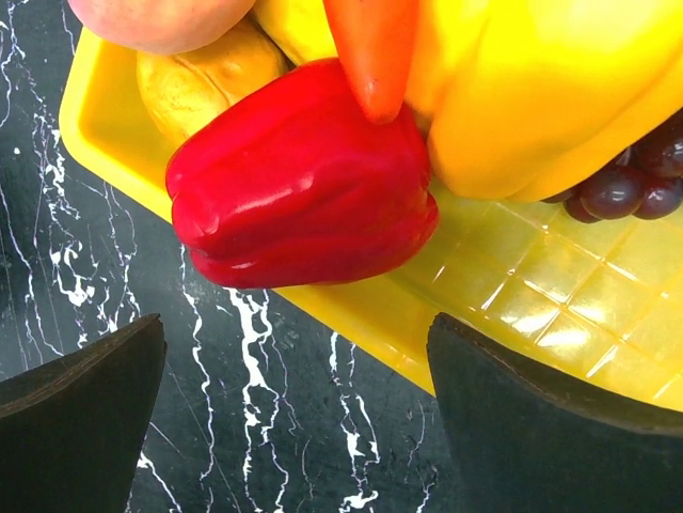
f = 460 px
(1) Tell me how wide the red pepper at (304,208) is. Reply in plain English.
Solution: About 8.0 centimetres, judging by the image.
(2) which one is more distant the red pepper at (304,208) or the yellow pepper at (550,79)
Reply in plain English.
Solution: I'd go with the red pepper.
